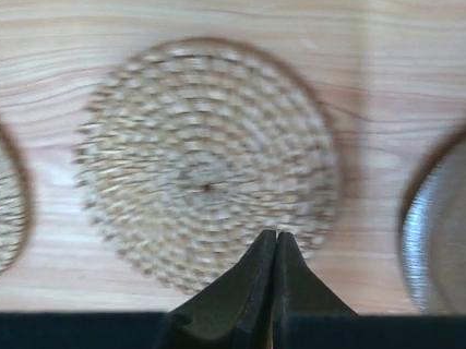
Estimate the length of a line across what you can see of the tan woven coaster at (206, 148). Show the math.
Actual size ≈ 10.3 cm
Edge pixels: (85, 199), (324, 120)
Size in the image = √((324 − 85)² + (199 − 120)²) = 252 px
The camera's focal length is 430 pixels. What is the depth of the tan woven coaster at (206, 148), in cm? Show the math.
Depth = focal length × actual size ÷ size in the image = 430 × 10.3 ÷ 252 = 17.6 cm
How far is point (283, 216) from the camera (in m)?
0.170
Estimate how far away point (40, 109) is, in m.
0.168
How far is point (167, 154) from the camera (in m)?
0.165
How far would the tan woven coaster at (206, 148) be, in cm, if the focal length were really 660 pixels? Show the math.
Depth = focal length × actual size ÷ size in the image = 660 × 10.3 ÷ 252 = 27.0 cm
